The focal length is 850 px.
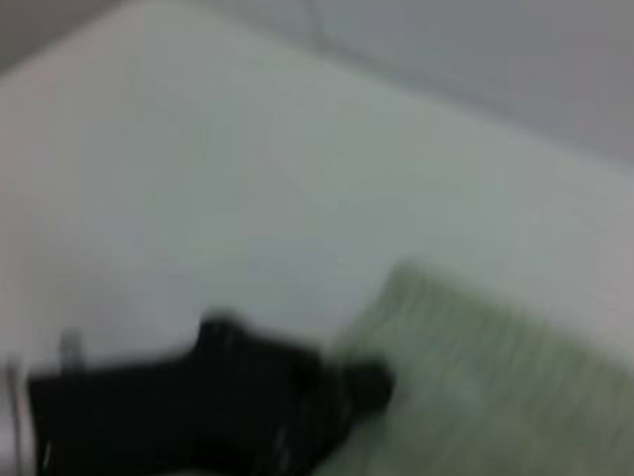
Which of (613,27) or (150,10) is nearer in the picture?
(613,27)

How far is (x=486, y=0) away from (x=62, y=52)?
351 millimetres

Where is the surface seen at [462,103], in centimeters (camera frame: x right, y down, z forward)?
(8.6, -7.9, 49.9)

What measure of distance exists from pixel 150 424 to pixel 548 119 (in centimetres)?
27.4

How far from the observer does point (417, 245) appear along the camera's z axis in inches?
16.69

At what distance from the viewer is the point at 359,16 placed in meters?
0.53

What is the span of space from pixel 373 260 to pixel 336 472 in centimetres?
11.6

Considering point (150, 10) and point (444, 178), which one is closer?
point (444, 178)

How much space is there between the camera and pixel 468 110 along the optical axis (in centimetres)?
49.3

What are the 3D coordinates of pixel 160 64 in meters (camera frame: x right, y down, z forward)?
(-0.111, -0.123, 0.607)

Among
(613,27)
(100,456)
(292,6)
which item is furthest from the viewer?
(292,6)

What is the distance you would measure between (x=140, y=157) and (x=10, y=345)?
0.475 ft

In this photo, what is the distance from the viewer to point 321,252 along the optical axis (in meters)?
0.44

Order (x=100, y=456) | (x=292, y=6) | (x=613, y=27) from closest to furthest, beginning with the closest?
(x=100, y=456) → (x=613, y=27) → (x=292, y=6)

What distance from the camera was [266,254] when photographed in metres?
0.45

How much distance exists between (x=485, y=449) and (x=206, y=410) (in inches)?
4.46

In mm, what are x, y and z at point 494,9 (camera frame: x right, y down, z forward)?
(91, -118, 436)

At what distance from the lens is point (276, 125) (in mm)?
526

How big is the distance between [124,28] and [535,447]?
460 millimetres

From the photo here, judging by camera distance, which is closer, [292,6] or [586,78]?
[586,78]

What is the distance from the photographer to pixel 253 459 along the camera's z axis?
29.7cm

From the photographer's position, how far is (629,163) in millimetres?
433

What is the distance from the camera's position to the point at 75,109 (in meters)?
0.59
